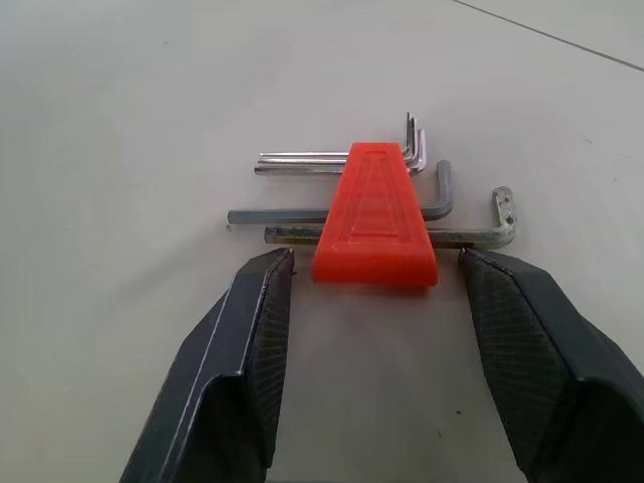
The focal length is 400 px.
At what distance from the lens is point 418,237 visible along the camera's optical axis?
90 millimetres

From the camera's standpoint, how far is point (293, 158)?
0.125 meters

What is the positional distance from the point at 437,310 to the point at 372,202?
32mm

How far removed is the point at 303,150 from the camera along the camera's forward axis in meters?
0.129

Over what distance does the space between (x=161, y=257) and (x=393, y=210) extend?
0.067 metres

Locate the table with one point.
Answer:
(122, 121)

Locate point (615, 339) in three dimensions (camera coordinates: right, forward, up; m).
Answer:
(0.067, 0.089, -0.022)

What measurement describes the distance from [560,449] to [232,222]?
9.1 cm

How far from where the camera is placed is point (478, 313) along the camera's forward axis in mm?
92

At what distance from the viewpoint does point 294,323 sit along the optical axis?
0.330 ft

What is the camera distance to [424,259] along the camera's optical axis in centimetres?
8.7

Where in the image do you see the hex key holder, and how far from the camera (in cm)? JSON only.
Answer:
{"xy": [374, 215], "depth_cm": 9.6}

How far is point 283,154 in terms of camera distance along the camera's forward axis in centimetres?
12.8

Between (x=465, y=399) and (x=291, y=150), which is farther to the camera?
(x=291, y=150)

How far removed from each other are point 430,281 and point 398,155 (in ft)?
0.127

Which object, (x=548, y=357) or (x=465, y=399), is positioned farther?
(x=465, y=399)

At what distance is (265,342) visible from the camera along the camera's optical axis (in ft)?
0.226

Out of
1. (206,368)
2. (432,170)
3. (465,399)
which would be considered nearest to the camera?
(206,368)

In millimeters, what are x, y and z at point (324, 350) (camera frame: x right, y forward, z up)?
(2, 96, -26)
